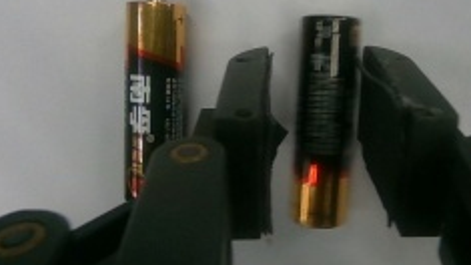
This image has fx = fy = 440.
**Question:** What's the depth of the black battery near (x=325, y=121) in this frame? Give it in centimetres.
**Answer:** about 9.5 centimetres

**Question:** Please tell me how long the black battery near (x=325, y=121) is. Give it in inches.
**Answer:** about 2.0 inches

